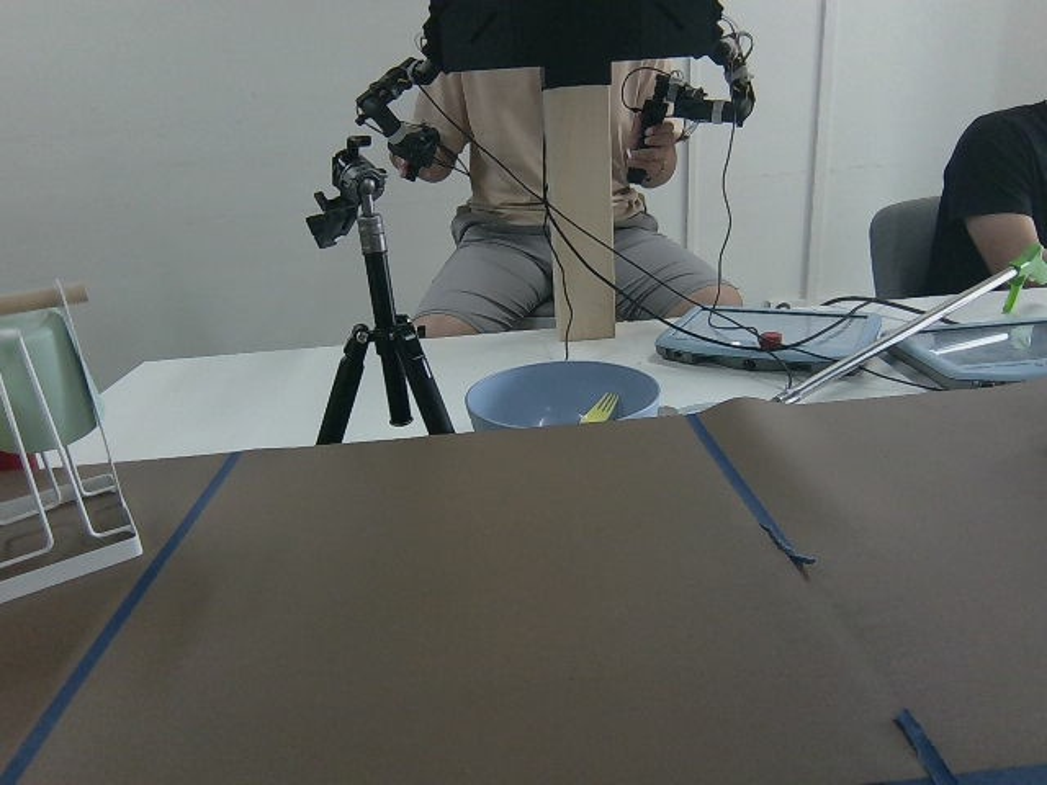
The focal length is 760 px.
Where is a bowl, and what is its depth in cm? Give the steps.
Pixel: (543, 393)
Edges: (466, 400), (658, 385)
Apparent size = sqrt((658 - 466)^2 + (400 - 385)^2) = 193 px
True size: about 19.5 cm
Depth = focal length * true size / apparent size = 760 * 19.5 / 193 = 76.8 cm
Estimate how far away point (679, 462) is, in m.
0.587
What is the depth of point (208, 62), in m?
2.200
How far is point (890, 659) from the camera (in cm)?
37.1
